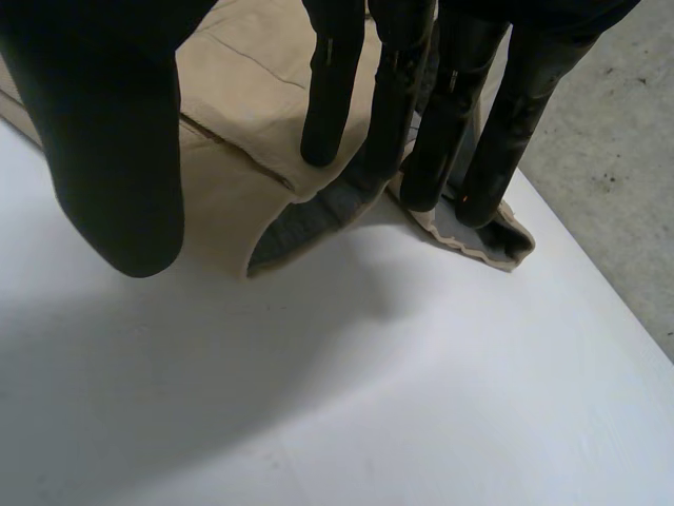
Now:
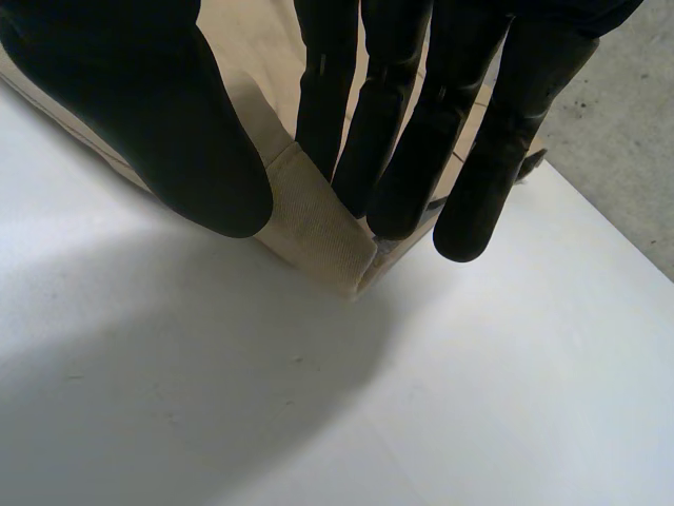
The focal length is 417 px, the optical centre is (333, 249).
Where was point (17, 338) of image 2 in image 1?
out of view
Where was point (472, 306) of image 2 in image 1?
[472, 393]
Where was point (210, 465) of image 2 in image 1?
out of view
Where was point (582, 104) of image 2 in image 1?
[612, 179]
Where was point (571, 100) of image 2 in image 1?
[600, 172]
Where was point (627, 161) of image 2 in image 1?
[651, 244]
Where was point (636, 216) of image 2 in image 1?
[655, 303]
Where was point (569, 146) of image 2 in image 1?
[592, 218]
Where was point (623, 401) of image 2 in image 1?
out of view
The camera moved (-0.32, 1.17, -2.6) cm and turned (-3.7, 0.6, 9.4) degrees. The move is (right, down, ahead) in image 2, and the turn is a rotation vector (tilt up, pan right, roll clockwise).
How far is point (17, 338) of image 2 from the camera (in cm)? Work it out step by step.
Match in image 1: out of view, so can't triangulate
Depth by eye: about 10.3 cm
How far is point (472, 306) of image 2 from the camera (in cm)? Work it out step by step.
Match in image 1: (472, 393)
Lens distortion: small
Corrected for the turn = (472, 393) rotated by (3.7, -0.6, -9.4) degrees = (484, 340)
Parallax in y = 340 - 306 = 34 px
Pixels from centre = 340 - 249 = 91 px
Depth = (focal length * move down - pixels from centre * move ahead) / parallax = (417 * 1.17 - 91 * (-2.6)) / 34 = (487.89 - (-236.6)) / 34 = 724.49 / 34 = 21.3 cm
